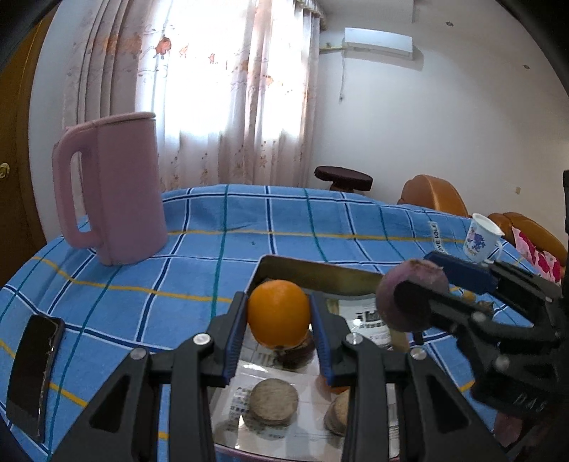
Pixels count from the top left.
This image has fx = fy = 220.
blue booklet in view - N
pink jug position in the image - [117, 192]
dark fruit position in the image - [295, 353]
